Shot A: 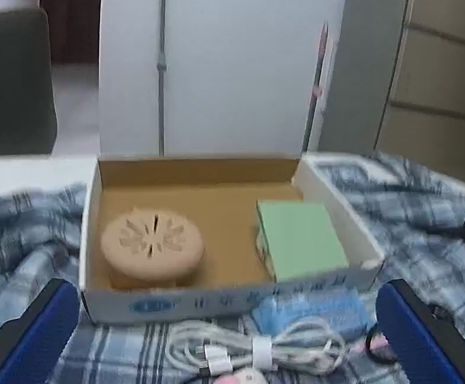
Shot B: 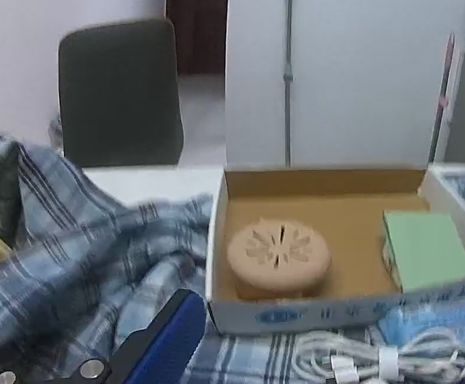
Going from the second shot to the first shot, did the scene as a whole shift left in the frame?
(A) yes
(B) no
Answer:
A
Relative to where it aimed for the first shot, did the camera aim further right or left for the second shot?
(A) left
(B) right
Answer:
A
